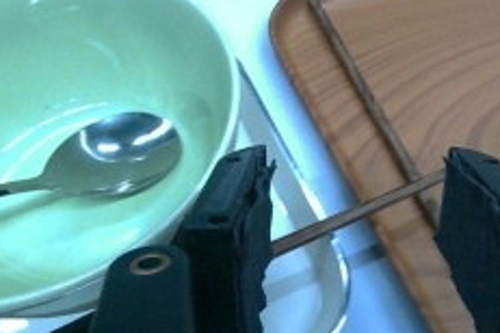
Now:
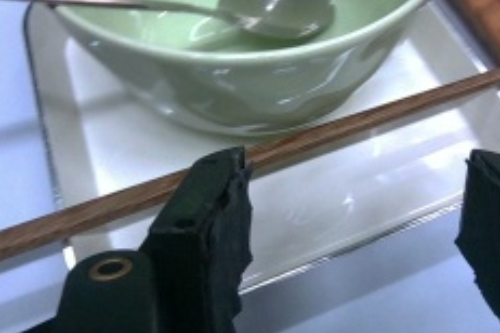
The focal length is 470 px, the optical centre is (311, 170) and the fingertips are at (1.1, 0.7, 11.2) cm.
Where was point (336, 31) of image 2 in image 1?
[178, 177]
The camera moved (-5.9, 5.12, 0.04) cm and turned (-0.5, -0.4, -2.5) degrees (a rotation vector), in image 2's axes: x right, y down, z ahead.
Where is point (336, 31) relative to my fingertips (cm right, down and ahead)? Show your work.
Match in image 1: (178, 177)
Lens distortion: small
Corrected for the turn = (178, 177) rotated by (0.5, 0.4, 2.5) degrees = (181, 167)
Parallax in x = 181 - 336 = -155 px
Pixels from centre = 181 - 311 = -130 px
Depth = (focal length × move right - pixels from centre × move ahead) / parallax = (470 × (-5.9) - (-130) × 0.04) / (-155) = (-2773 - (-5.2)) / (-155) = -2767.8 / (-155) = 17.9 cm
Right of the camera = (x - centre x) × depth / focal length = (336 - 311) × 17.9 / 470 = 1.0 cm
Down from the camera = (y - centre y) × depth / focal length = (31 - 170) × 17.9 / 470 = -5.3 cm
From the fingertips = (right, down, depth) - fingertips = (1.0, -5.3, 17.9) - (1.1, 0.7, 11.2) = (-0.1, -6.0, 6.7) cm
Is that point where the fingertips would close? no
